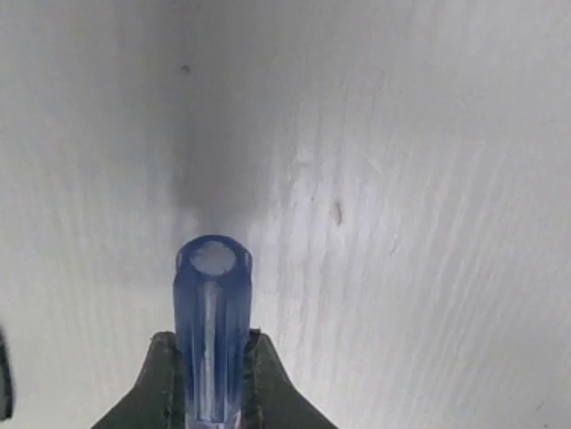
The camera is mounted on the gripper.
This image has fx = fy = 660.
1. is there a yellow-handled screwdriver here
no
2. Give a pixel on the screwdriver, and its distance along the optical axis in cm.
(x=212, y=322), 12.5 centimeters
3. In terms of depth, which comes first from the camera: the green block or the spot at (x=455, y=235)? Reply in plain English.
I don't see any green block in this image.
